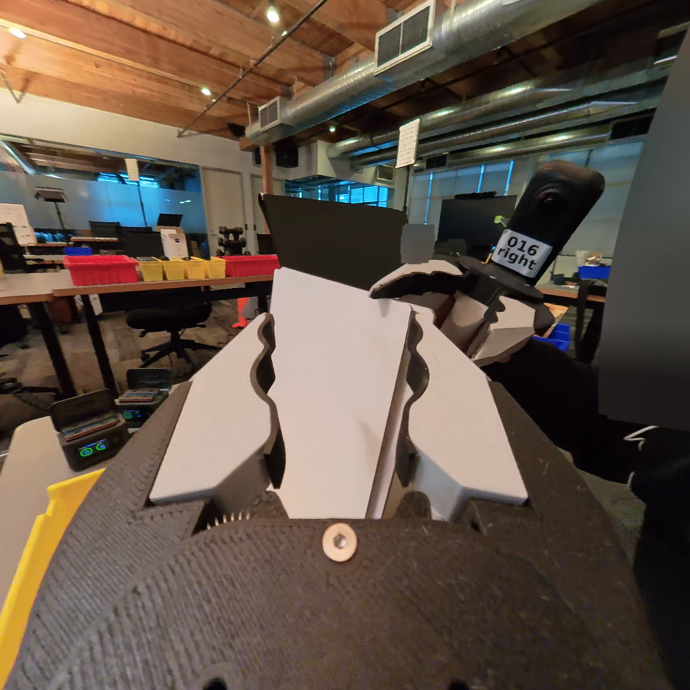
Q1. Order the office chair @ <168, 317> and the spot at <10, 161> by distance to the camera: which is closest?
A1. the office chair @ <168, 317>

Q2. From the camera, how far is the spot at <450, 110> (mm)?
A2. about 4722 mm

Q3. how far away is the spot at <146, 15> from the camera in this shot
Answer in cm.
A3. about 300.1 cm

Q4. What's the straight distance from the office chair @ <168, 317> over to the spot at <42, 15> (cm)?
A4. about 442.8 cm

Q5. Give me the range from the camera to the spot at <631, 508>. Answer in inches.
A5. about 15.6 in

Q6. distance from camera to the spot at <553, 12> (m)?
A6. about 2.114 m

